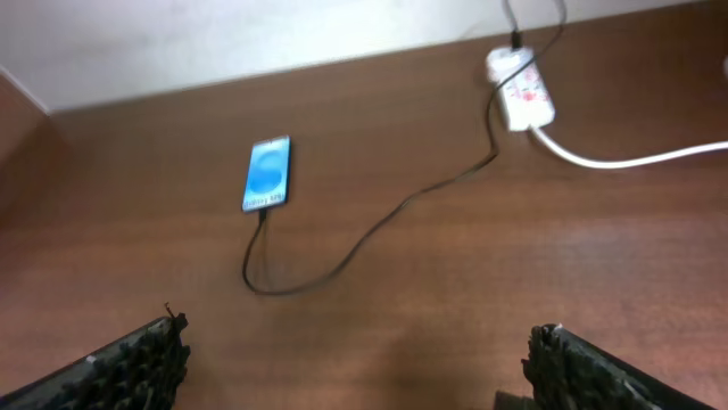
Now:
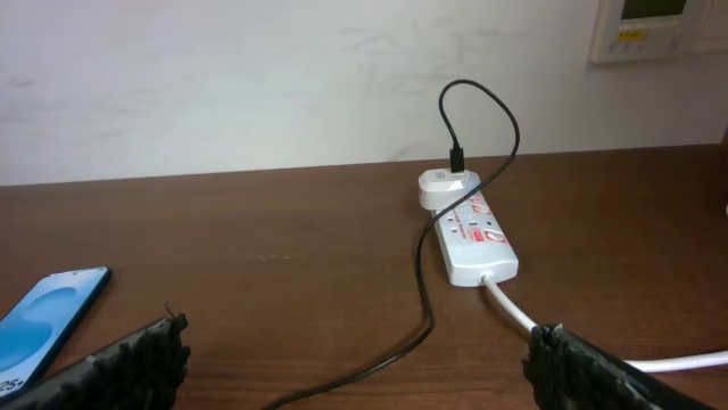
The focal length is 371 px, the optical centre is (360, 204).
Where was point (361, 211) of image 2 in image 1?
[443, 85]
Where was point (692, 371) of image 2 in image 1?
[644, 165]
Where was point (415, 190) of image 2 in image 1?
[483, 66]
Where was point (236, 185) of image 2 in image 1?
[343, 72]
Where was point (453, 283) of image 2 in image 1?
[510, 129]
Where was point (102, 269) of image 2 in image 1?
[286, 137]
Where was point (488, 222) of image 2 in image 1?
[536, 86]
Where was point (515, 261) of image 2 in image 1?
[553, 112]
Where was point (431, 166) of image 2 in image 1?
[495, 44]
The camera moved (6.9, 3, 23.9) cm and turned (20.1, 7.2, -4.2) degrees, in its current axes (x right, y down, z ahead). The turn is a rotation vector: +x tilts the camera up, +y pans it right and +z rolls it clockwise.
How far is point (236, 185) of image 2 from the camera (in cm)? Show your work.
Same point in image 1: (343, 72)
Lens distortion: small
Without the rotation = (343, 72) rotated by (-20.1, -7.2, 4.2) degrees = (302, 204)
Shift in x = 302 − 236 = 66 px
Pixels from centre = 302 − 360 = -58 px
Depth = (focal length × move right − pixels from centre × move ahead) / shift = (371 × 6.9 − (-58) × 23.9) / 66 = (2559.9 − (-1386.2)) / 66 = 3946.1 / 66 = 59.8 cm
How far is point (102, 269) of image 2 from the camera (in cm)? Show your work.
Same point in image 1: (286, 137)
Lens distortion: small
Without the rotation = (286, 137) rotated by (-20.1, -7.2, 4.2) degrees = (236, 261)
Shift in x = 236 − 102 = 134 px
Pixels from centre = 236 − 360 = -124 px
Depth = (focal length × move right − pixels from centre × move ahead) / shift = (371 × 6.9 − (-124) × 23.9) / 134 = (2559.9 − (-2963.6)) / 134 = 5523.5 / 134 = 41.2 cm
